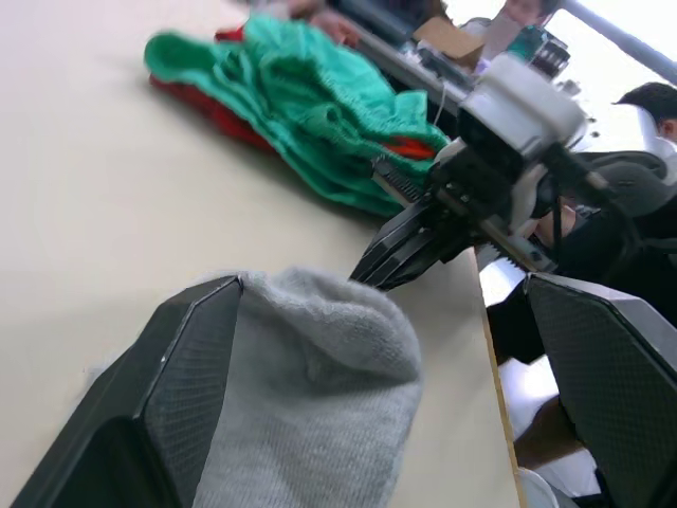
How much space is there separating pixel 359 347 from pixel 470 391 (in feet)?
0.412

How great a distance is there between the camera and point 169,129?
24.9cm

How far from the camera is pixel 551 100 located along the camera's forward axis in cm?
17.4

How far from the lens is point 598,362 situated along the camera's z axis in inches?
2.87

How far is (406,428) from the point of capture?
0.406 ft

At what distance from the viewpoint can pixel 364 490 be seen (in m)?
0.108

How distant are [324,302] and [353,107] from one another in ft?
0.640

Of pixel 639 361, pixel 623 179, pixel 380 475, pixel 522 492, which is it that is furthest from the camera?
pixel 623 179

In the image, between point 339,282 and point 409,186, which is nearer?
point 339,282

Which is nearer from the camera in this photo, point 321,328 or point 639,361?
point 639,361

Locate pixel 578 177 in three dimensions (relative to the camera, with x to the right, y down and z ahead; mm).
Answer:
(110, -34, 188)

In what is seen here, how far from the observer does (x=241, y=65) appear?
0.278m

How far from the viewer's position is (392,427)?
0.120m

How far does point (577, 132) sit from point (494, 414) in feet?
0.471

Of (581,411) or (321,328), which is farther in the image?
(321,328)

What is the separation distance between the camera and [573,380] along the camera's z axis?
0.266 feet

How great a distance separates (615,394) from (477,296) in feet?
0.751

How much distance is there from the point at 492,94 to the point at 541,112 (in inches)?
0.88

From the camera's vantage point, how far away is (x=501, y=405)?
0.224 m

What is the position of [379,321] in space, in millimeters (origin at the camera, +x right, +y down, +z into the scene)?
(12, 20, 120)

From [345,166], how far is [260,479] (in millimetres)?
214

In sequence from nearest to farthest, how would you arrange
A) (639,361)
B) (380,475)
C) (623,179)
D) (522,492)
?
(639,361)
(380,475)
(522,492)
(623,179)

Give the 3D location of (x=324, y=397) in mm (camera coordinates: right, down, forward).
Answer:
(-4, 44, 127)
